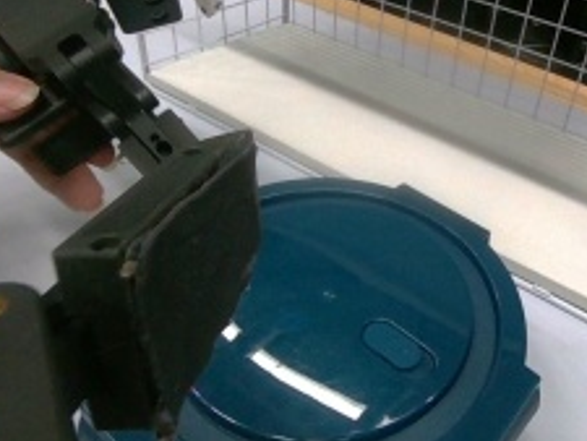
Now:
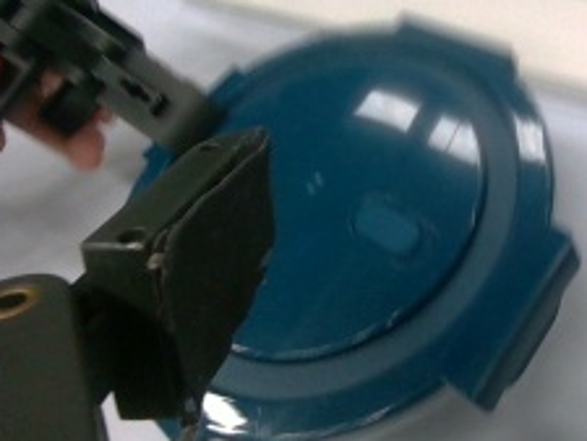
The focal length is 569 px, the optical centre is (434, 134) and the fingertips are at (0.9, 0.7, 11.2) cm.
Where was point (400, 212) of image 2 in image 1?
[403, 333]
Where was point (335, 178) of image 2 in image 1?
[347, 296]
